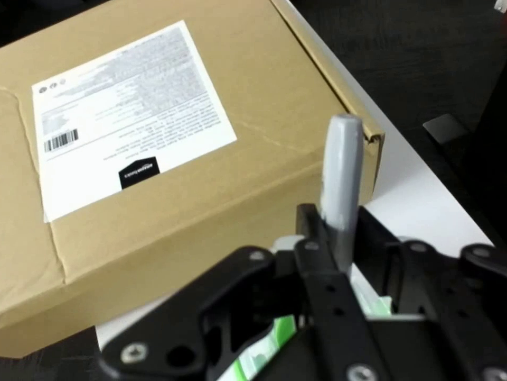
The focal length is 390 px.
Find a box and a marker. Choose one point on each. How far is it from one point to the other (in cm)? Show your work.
Box: at (263, 59), depth ~ 28.7 cm
Marker: at (342, 174), depth ~ 14.4 cm
Difference across the image ~ 9.7 cm
Depth difference = 28.7 - 14.4 = 14.3 cm
Straight-line distance = sqrt(difference across the image**2 + depth difference**2) = sqrt(9.7**2 + 14.3**2) = 17.3 cm
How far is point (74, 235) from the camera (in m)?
0.246
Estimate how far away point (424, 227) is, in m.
0.292
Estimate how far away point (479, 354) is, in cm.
7.5
